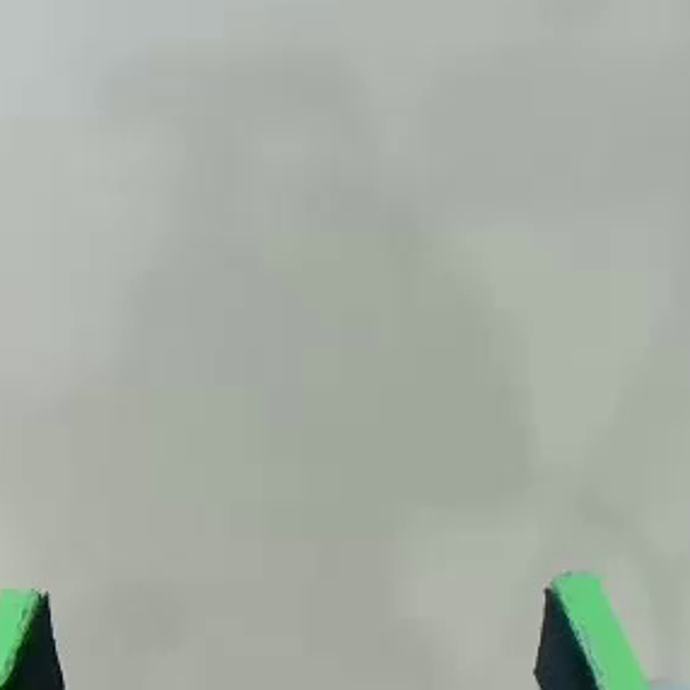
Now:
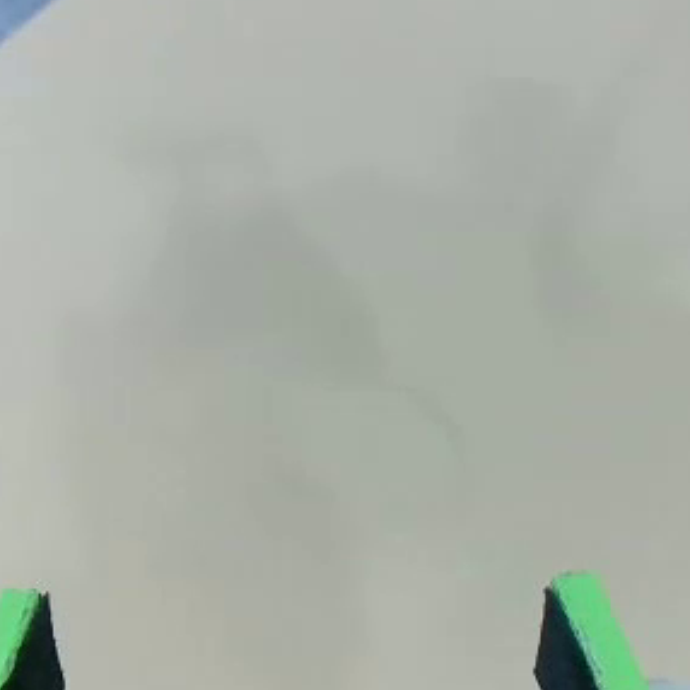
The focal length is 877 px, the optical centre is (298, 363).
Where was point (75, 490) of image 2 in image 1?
[18, 518]
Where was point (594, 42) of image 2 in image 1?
out of view
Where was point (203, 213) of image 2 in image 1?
[300, 49]
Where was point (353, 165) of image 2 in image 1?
[570, 5]
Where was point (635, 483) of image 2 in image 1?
out of view
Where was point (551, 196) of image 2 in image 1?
out of view
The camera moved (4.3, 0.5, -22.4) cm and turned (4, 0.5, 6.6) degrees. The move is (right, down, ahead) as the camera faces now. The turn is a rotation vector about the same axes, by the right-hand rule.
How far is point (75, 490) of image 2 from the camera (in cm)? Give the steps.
Same point in image 1: (18, 518)
Lens distortion: too large to triangulate
Depth: about 48.4 cm
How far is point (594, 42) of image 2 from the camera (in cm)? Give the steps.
Same point in image 1: out of view, so can't triangulate
Depth: about 49.3 cm
